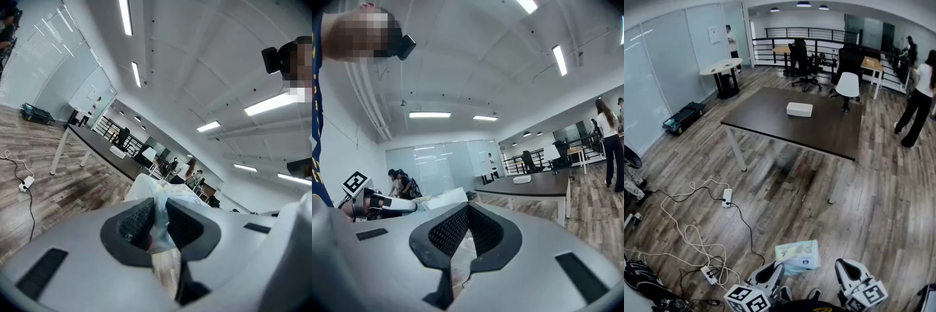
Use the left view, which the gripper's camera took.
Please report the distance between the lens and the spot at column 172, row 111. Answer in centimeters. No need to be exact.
440 centimeters
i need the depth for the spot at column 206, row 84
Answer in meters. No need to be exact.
2.21 meters
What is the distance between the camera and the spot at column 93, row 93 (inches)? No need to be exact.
109 inches
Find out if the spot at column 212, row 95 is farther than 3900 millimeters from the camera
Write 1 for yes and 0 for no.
0
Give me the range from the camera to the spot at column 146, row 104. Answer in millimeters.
4330 millimeters
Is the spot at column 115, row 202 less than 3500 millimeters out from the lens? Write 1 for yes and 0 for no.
1
